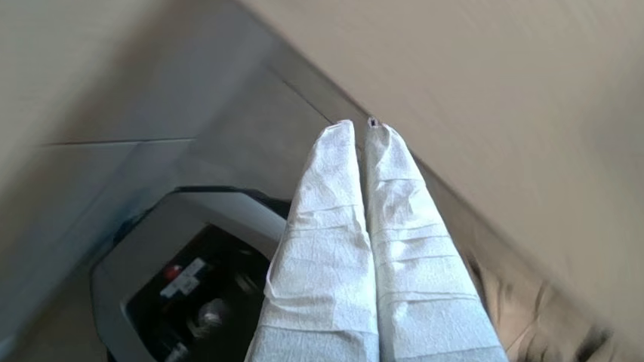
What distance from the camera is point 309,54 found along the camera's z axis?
37.5cm

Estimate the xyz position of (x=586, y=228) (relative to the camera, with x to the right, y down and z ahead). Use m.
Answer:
(0.212, 0.037, 0.394)

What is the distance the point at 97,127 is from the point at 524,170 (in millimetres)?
346

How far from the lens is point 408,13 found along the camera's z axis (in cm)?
37.4

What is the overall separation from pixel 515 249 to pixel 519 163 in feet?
0.23

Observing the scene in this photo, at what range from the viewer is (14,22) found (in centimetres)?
36.5

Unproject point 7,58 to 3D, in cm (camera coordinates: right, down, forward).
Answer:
(-24.6, -9.6, 36.8)

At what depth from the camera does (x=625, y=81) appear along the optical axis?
1.264 feet

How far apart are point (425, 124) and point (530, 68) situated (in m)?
0.09

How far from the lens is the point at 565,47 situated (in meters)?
0.38

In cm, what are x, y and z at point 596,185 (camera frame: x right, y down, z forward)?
(22.2, 0.4, 39.6)

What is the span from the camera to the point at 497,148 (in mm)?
390

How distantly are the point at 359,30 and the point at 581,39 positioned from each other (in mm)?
174

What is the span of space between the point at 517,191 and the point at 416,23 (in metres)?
0.16

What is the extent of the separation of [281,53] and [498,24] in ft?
0.56

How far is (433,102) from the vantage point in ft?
1.26

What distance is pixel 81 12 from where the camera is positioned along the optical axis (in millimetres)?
366

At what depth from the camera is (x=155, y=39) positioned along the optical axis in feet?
1.23
